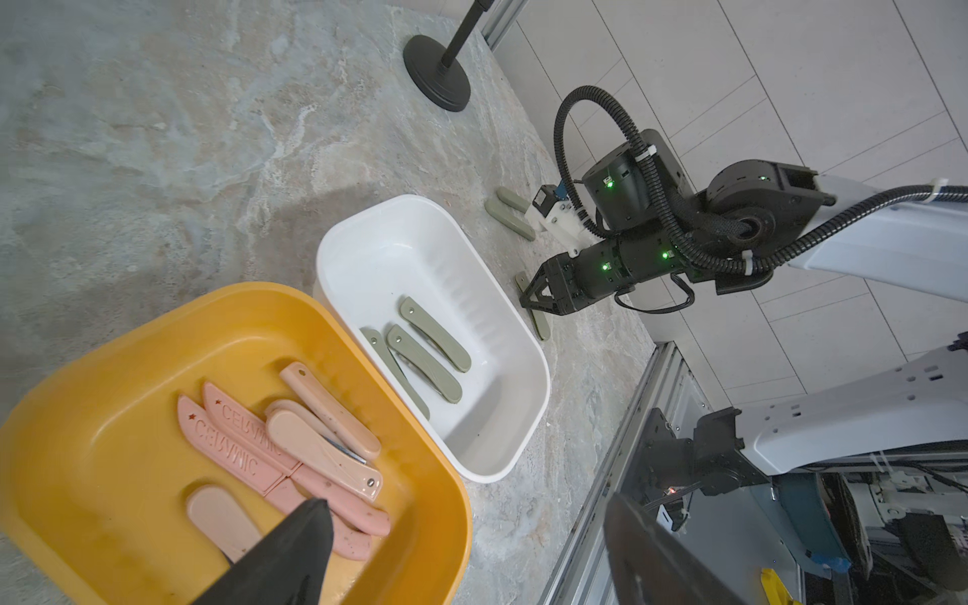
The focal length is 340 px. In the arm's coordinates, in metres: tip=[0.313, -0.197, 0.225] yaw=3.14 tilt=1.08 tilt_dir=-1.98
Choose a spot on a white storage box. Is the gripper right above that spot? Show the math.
White storage box: at (398, 250)
Spot straight below the gripper: (304, 502)
Gap right in the image ~ 0.046 m
Gap up in the image ~ 0.225 m
Image right, in the arm's axes = (cos(yaw), sin(yaw)) = (cos(3.14), sin(3.14)) = (-1.000, 0.002)
Image up, in the arm's axes = (-sin(yaw), cos(yaw)) = (-0.002, -1.000)
Move = gap right * image right + gap up * image up = 0.046 * (-1.000, 0.002) + 0.225 * (-0.002, -1.000) = (-0.046, -0.225) m
New position = tip + move = (0.313, -0.197) + (-0.046, -0.225) = (0.267, -0.422) m
Length of the move = sqrt((-0.046)**2 + (-0.225)**2) = 0.230 m
Lined up (within 0.02 m)? 0.230 >= 0.02, so no
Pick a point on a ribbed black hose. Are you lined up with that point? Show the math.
Ribbed black hose: at (875, 206)
Spot straight below the gripper: (304, 502)
Gap right in the image ~ 0.277 m
Gap up in the image ~ 0.172 m
Image right, in the arm's axes = (cos(yaw), sin(yaw)) = (cos(3.14), sin(3.14)) = (-1.000, 0.002)
Image up, in the arm's axes = (-sin(yaw), cos(yaw)) = (-0.002, -1.000)
Move = gap right * image right + gap up * image up = 0.277 * (-1.000, 0.002) + 0.172 * (-0.002, -1.000) = (-0.277, -0.171) m
New position = tip + move = (0.313, -0.197) + (-0.277, -0.171) = (0.036, -0.368) m
Length of the move = sqrt((-0.277)**2 + (-0.171)**2) = 0.326 m
Lined up (within 0.02 m)? 0.326 >= 0.02, so no
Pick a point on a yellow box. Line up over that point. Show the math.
Yellow box: at (102, 469)
Spot straight below the gripper: (304, 502)
Gap right in the image ~ -0.113 m
Gap up in the image ~ 0.017 m
Image right, in the arm's axes = (cos(yaw), sin(yaw)) = (cos(3.14), sin(3.14)) = (-1.000, 0.002)
Image up, in the arm's axes = (-sin(yaw), cos(yaw)) = (-0.002, -1.000)
Move = gap right * image right + gap up * image up = -0.113 * (-1.000, 0.002) + 0.017 * (-0.002, -1.000) = (0.113, -0.017) m
New position = tip + move = (0.313, -0.197) + (0.113, -0.017) = (0.426, -0.214) m
Length of the move = sqrt(0.113**2 + (-0.017)**2) = 0.114 m
Lined up before moving (within 0.02 m)? 0.114 >= 0.02, so no
